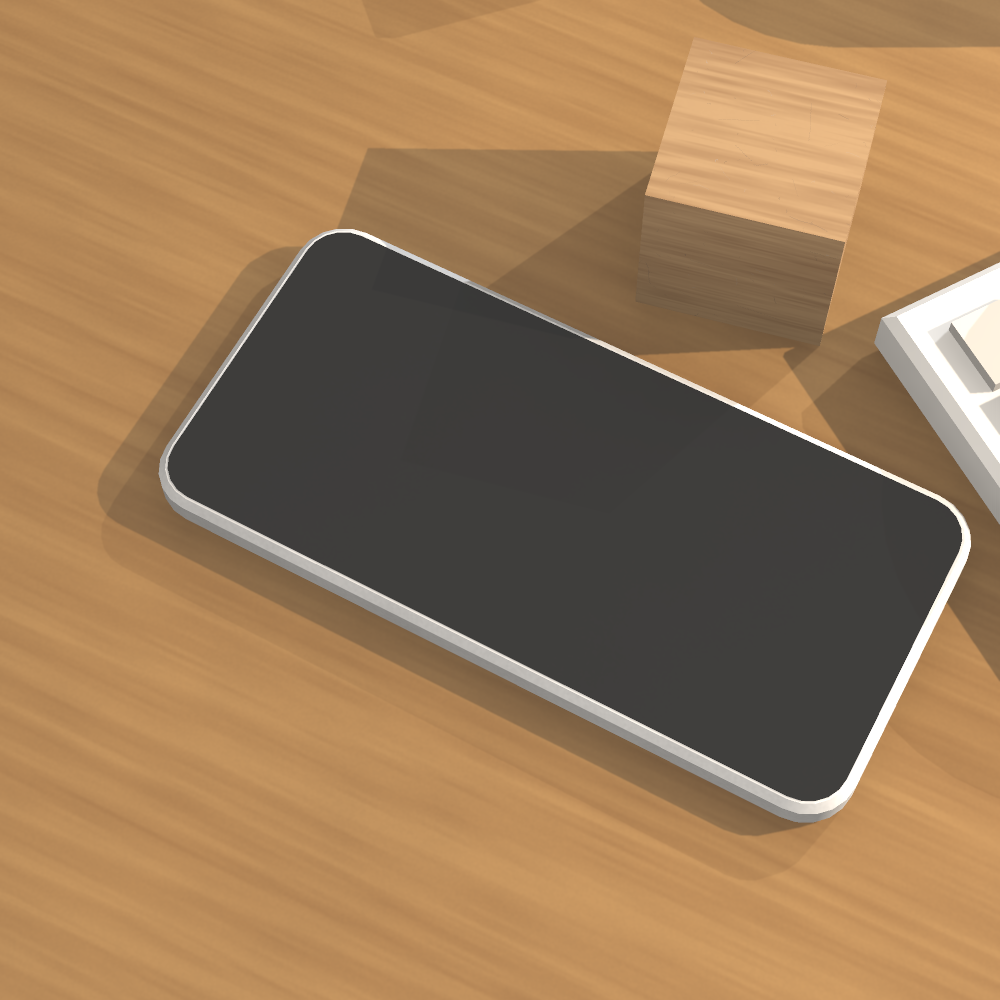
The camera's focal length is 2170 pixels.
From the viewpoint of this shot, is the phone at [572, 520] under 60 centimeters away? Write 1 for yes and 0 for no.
1

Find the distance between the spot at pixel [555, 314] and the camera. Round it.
about 45 centimeters

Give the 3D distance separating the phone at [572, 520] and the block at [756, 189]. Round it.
about 7 centimeters

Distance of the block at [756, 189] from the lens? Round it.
about 42 centimeters

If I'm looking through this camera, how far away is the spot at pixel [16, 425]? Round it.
about 44 centimeters

